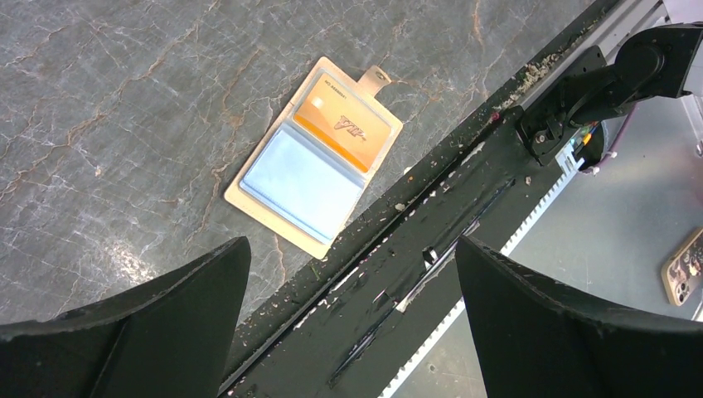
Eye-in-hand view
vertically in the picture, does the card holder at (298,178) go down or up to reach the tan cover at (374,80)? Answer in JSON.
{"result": "up"}
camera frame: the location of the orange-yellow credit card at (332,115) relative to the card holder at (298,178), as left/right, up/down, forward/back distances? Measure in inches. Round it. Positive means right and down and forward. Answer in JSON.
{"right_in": 1, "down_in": -2, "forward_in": 1}
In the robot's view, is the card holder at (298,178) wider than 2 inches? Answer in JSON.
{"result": true}
